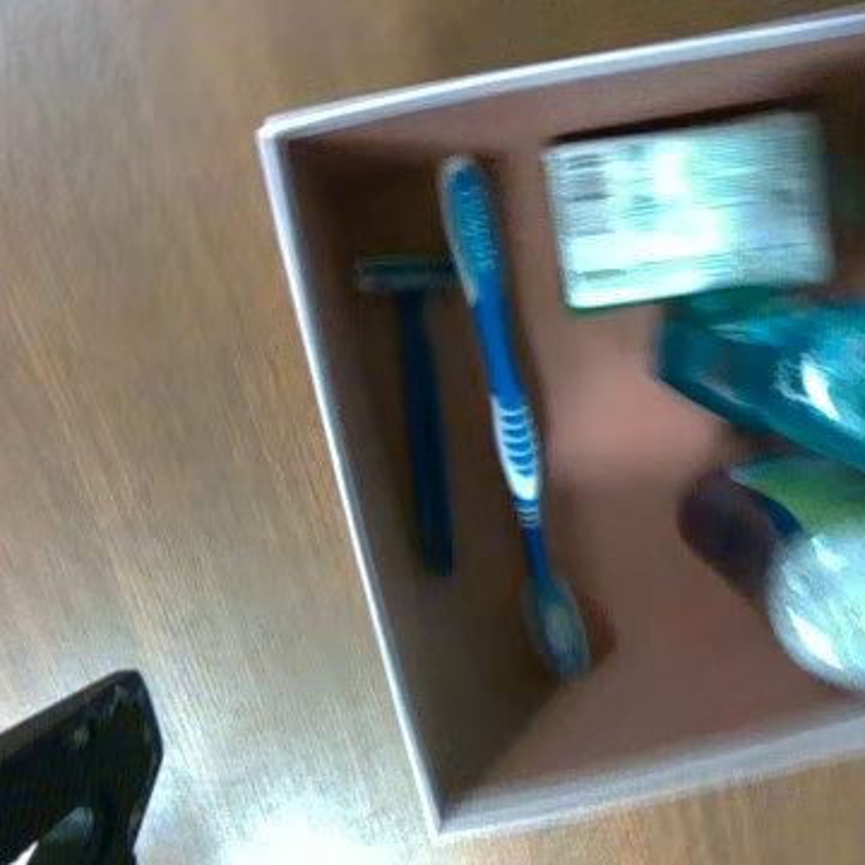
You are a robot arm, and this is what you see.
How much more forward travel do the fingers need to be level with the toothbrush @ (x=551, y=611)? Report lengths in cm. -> about 16.7 centimetres
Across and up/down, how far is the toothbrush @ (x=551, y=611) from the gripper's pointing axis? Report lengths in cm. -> 0.6 centimetres right, 11.3 centimetres down
